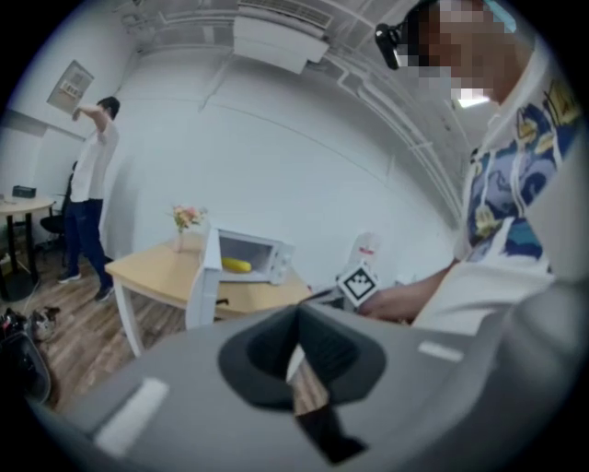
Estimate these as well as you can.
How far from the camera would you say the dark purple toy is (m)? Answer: can't see any dark purple toy
Which of the corn or the spot at pixel <306, 122> is the shorter distance from the camera? Answer: the corn
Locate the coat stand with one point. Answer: not in this picture
Is the camera more than 0.1 m away from the spot at pixel <343, 289>? (yes/no) Answer: yes
